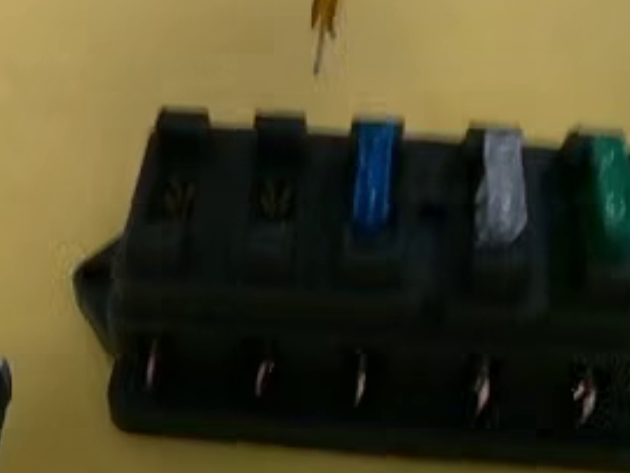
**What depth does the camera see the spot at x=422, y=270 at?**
133 mm

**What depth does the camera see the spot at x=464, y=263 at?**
134 mm

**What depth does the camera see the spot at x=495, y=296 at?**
130 mm

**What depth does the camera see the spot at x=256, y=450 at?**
145 mm

